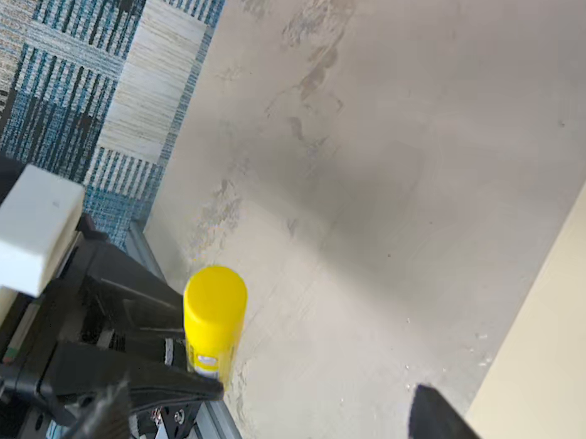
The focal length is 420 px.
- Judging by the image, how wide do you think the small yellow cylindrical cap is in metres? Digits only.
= 0.023
